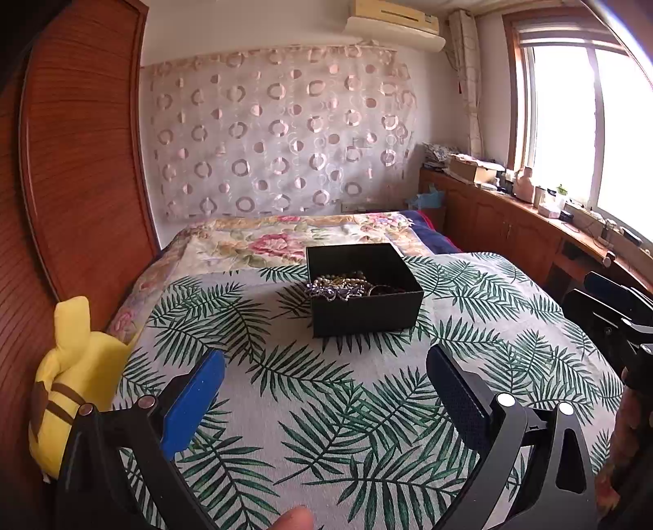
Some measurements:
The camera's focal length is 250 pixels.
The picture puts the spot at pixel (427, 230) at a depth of 1.29 m.
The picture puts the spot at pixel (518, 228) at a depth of 1.14 m.
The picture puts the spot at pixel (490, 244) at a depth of 1.40 m.
